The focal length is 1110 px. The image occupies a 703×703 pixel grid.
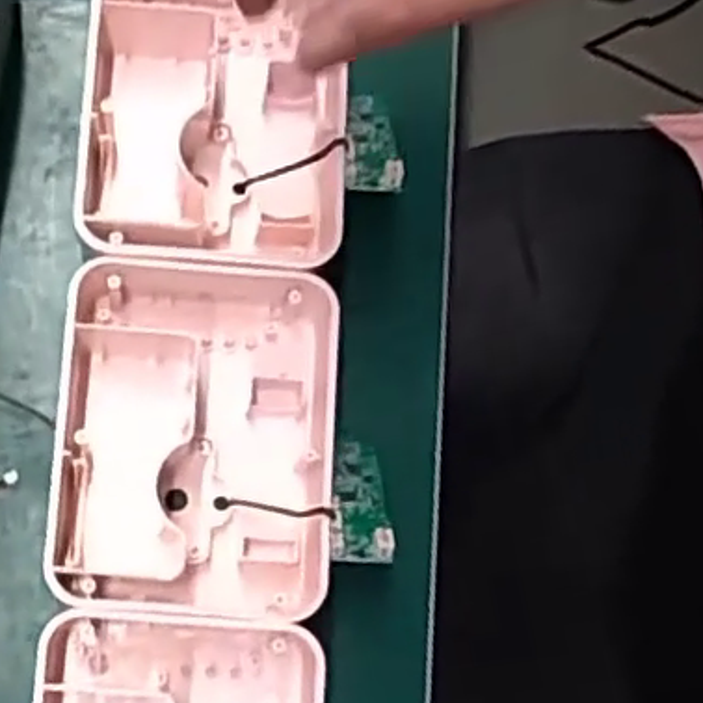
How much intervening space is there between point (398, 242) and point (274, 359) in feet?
0.263

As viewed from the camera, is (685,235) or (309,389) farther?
(685,235)

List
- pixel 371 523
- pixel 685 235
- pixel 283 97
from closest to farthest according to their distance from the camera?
pixel 371 523, pixel 283 97, pixel 685 235

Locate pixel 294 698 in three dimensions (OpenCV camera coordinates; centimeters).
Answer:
(-2.1, 12.7, 39.9)

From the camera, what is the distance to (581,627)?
45.9cm

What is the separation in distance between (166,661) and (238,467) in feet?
0.256

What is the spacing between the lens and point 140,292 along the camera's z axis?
16.93 inches

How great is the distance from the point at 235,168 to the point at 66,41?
90mm

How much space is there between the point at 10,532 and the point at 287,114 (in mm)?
200

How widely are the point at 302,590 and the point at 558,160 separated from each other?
29.6 centimetres

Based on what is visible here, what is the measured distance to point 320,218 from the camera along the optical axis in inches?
17.48

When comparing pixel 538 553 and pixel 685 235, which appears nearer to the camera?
pixel 538 553

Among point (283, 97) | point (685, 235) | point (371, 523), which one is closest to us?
point (371, 523)

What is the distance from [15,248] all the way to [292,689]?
20.4cm

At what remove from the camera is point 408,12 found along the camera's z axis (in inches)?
12.27

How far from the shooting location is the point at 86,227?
0.395 metres

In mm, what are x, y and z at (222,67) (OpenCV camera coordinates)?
(-52, -111, 443)

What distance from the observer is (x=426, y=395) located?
469 mm

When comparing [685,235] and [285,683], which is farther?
[685,235]

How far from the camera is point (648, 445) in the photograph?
0.483 m

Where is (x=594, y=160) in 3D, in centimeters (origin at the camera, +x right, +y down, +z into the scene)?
(11.9, -9.4, 58.9)

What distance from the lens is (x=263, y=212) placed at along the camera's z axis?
1.456ft

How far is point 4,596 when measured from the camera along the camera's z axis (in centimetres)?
40.3
